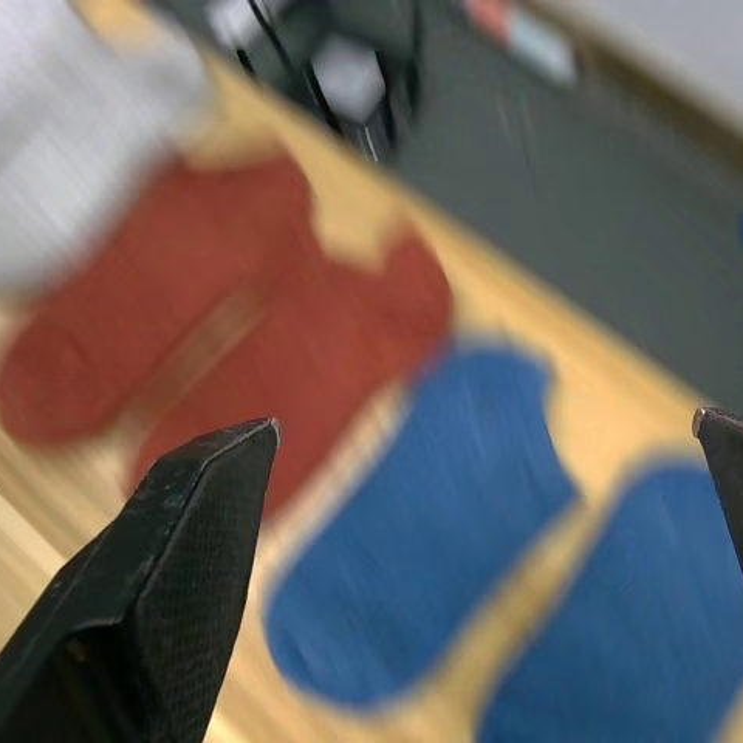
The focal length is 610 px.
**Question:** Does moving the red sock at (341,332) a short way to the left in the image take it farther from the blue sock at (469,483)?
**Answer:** yes

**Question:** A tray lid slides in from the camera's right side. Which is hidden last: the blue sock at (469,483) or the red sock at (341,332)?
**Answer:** the red sock

